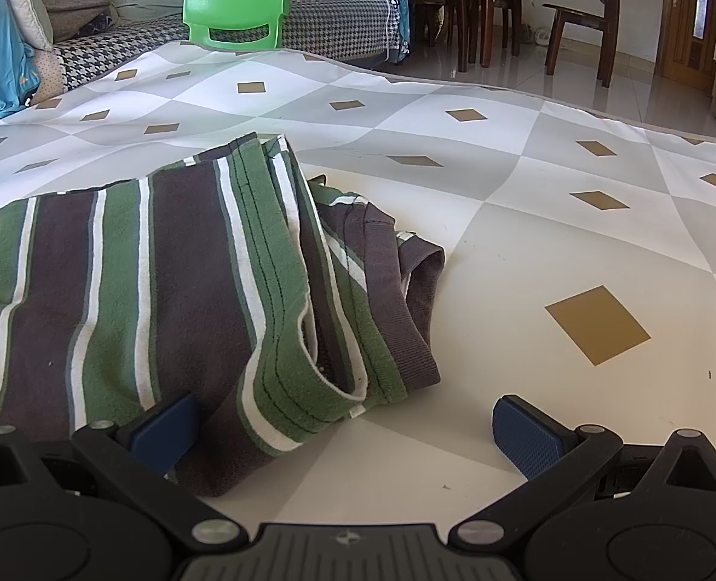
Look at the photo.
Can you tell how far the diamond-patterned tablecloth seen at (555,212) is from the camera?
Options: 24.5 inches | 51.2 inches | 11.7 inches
11.7 inches
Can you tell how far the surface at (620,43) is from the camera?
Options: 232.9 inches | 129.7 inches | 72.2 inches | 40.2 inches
129.7 inches
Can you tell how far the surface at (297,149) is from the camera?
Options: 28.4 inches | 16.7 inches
16.7 inches
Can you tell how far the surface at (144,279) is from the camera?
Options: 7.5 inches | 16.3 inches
7.5 inches
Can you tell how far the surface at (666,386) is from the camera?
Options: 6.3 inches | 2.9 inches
6.3 inches
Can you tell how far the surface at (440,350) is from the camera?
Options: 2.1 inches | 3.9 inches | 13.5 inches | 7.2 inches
7.2 inches
